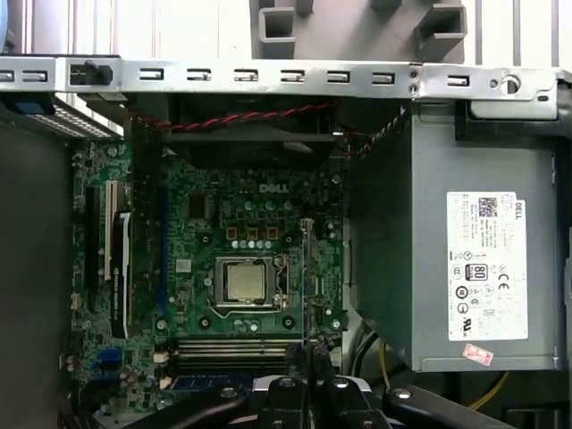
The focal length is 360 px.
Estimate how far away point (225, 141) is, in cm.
18.4
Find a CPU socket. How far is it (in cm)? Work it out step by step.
Position in the image: (245, 279)
Endpoints: (214, 286), (276, 286)
Size in the image = 276 - 214 = 62 px
Physical size ≈ 5.6 cm
Depth = focal length · physical size / size in the image = 360 · 5.6 / 62 = 32.5 cm
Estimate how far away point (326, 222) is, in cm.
32.5
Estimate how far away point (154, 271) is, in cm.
29.1
